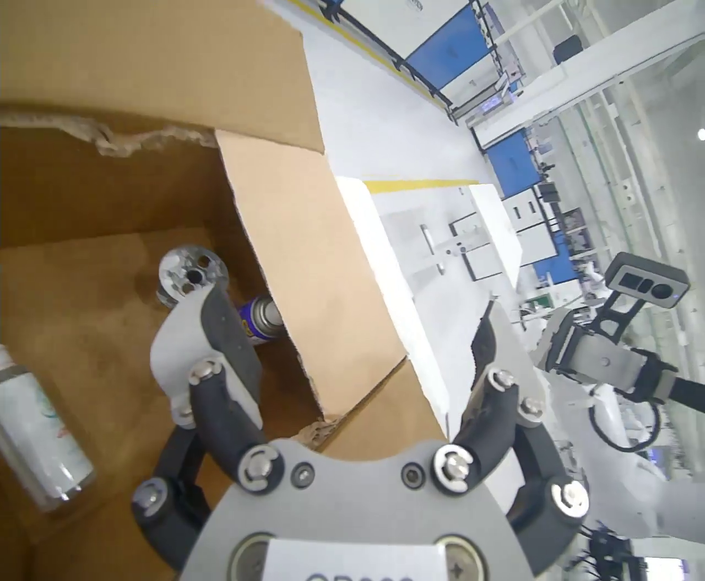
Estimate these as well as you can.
how far between the spot at pixel x=476, y=263 and the spot at pixel x=152, y=442
Report lengths in metres. 3.24 m
how far between the spot at pixel x=150, y=115 and the spot at pixel x=180, y=488
Report lengths in metres. 0.18 m
how far between the spot at pixel x=526, y=158 and the spot at pixel x=460, y=215
Report lengths in metres. 3.26 m
which is nearer, the spot at pixel x=526, y=158 or the spot at pixel x=152, y=442 The spot at pixel x=152, y=442 is nearer.
The spot at pixel x=150, y=115 is how far from the camera, in metres? I'd say 0.14 m.
How far does the spot at pixel x=460, y=215 lie from the point of view of this shot, in metres? Its depth is about 3.23 m.
How far away does the spot at pixel x=336, y=150 sit from the point where this was shot, in metres? Roughly 1.69 m.
Depth-wise, which is further back, the spot at pixel x=476, y=263 or the spot at pixel x=180, y=488? The spot at pixel x=476, y=263, I'd say.
